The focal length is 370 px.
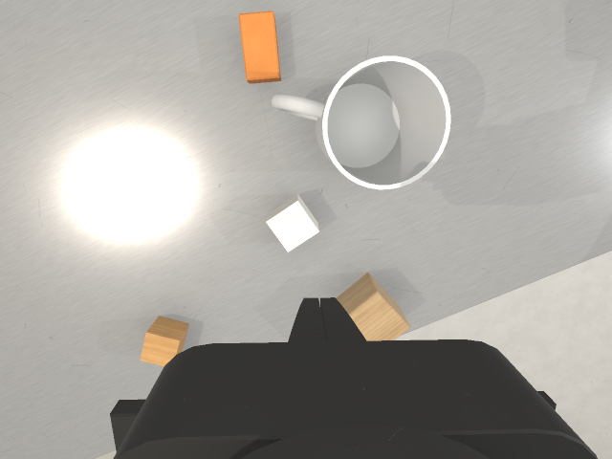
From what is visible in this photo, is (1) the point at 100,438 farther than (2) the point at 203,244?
Yes

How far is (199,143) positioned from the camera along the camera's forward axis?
0.335 metres

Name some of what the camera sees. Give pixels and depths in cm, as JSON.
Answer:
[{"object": "mug", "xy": [380, 121], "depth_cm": 32.8}, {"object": "block", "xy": [293, 223], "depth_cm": 32.1}, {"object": "cube", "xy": [373, 310], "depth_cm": 32.8}]

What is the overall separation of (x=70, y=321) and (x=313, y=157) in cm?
30.3

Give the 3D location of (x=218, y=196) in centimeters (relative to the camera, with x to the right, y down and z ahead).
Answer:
(-8.3, -3.1, 34.8)

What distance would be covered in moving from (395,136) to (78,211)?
30.6cm

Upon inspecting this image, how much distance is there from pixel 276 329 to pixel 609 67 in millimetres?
394

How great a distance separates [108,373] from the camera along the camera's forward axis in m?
0.397

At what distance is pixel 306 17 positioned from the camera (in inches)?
12.16

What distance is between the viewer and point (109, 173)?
13.41 inches

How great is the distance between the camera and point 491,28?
313 millimetres

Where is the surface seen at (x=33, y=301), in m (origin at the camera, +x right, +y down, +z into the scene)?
(-0.278, 0.074, 0.373)

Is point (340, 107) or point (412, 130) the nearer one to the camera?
point (412, 130)

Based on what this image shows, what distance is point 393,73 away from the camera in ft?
0.818

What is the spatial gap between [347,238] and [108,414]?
0.334 m

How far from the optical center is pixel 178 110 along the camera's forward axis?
0.327m

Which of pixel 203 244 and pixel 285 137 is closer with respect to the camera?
pixel 285 137

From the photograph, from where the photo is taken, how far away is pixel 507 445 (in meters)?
0.062
